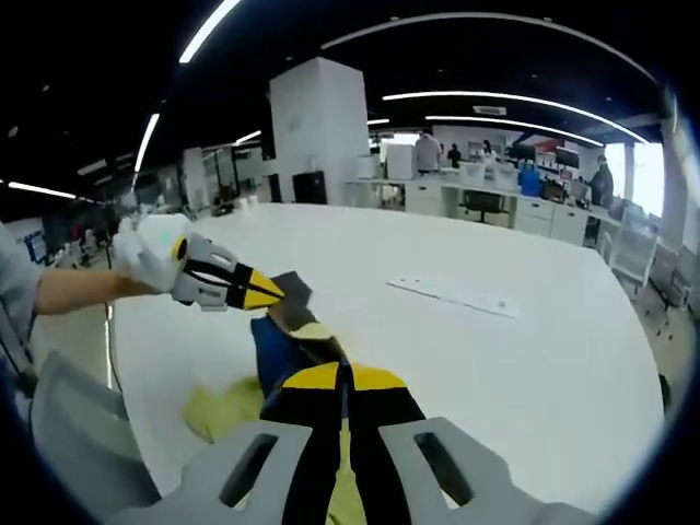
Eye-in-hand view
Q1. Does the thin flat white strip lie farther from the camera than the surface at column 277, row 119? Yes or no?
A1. No.

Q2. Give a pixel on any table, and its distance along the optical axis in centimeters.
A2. column 525, row 361, 25 centimetres

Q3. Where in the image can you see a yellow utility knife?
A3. The camera can't see the yellow utility knife from here.

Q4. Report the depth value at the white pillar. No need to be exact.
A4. Roughly 263 centimetres.

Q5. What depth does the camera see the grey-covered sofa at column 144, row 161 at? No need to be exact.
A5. I'd need a view that shows the grey-covered sofa, and this one doesn't.

